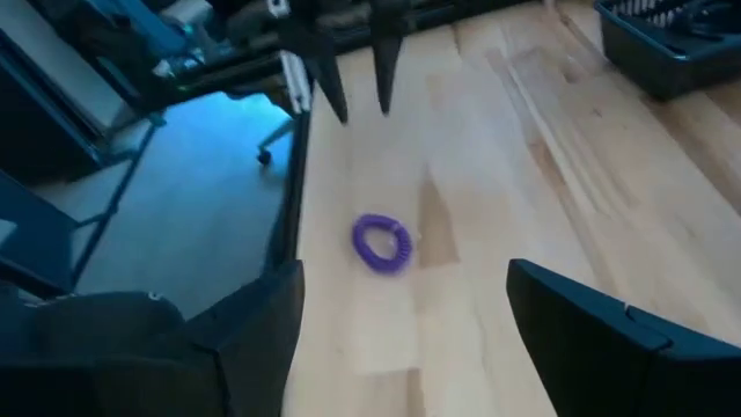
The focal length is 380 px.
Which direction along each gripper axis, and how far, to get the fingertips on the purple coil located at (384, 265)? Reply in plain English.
Shift 0.6 centimetres left, 8.5 centimetres down and 15.5 centimetres forward.
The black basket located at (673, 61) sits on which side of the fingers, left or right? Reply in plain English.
Pretty sure it's right.
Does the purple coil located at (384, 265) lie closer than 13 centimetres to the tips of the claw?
no
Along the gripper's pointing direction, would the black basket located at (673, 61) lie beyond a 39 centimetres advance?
no
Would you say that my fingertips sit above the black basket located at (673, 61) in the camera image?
No.
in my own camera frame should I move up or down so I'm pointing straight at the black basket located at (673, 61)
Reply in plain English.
That's a move up.
